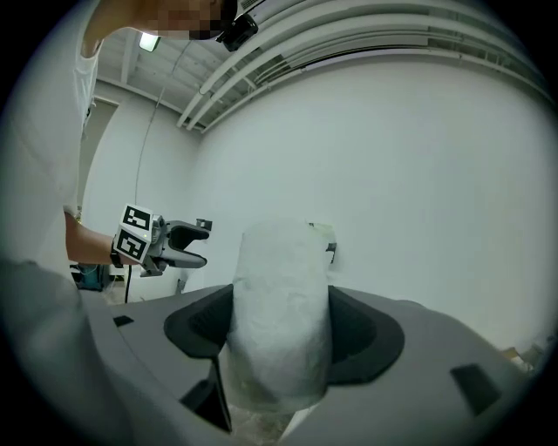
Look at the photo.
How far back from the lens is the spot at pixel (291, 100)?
Roughly 0.886 meters.
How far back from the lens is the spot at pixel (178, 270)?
Roughly 1.328 meters.
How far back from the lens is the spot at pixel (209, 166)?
Roughly 1.570 meters.
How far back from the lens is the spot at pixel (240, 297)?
Roughly 0.076 meters.
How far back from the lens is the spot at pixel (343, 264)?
Roughly 0.546 meters.
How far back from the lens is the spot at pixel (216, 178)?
Roughly 1.376 meters.
